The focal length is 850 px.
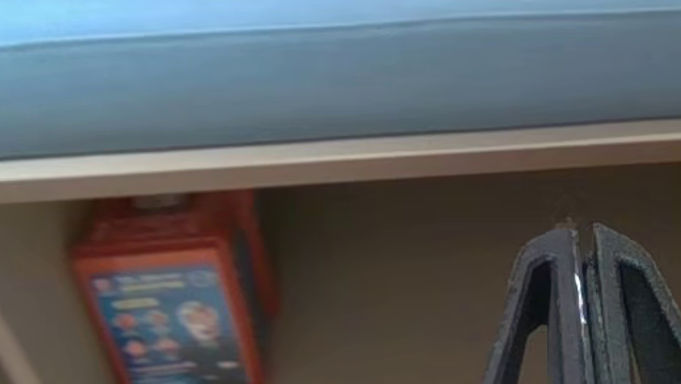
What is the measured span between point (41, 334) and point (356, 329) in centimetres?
32.6

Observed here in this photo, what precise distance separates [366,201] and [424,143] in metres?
0.529

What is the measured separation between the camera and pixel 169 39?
0.572 metres

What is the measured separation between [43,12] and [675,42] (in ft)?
1.317

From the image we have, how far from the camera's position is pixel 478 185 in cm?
110.9

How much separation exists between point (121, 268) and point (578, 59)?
17.62 inches

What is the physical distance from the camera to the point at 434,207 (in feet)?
3.561

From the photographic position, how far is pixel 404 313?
0.946 m

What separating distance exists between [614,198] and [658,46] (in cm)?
53.7

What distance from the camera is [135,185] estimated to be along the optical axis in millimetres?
608

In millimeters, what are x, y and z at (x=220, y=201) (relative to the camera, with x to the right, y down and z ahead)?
(-106, 10, 834)

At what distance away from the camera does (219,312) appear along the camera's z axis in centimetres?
81.9

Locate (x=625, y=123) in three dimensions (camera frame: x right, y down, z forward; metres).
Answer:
(0.197, -0.049, 0.575)

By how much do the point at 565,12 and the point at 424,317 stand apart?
1.542 feet

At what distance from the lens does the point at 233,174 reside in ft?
1.959

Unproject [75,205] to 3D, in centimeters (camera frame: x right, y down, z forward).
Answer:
(-22.9, 1.4, 81.9)

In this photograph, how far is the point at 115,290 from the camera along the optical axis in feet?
2.648

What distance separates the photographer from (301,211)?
1.114m
